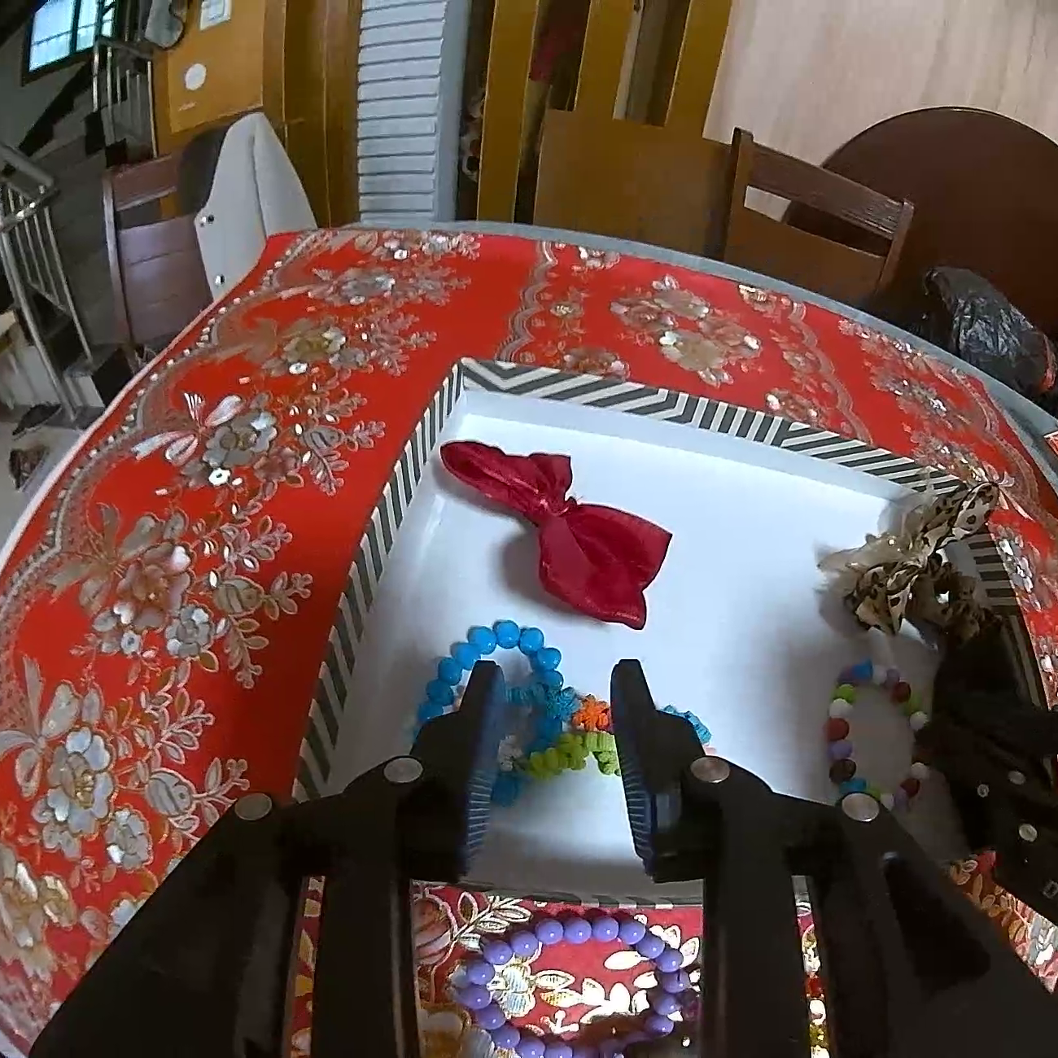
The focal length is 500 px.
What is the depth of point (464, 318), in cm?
34.2
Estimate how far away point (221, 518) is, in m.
0.21
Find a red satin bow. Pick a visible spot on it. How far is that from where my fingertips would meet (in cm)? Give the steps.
Where the fingertips would meet: at (559, 677), depth: about 13.1 cm
Red satin bow: at (601, 556), depth: about 19.3 cm
Ahead = object depth - fingertip depth = 19.3 - 13.1 = 6.2 cm
Right of the fingertips: about 1.6 cm
Down from the fingertips: about -3.1 cm
Total distance = sqrt(ahead^2 + right^2 + down^2) = sqrt(6.2^2 + 1.6^2 + (-3.1)^2) = 7.1 cm
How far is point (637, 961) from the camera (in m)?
0.12
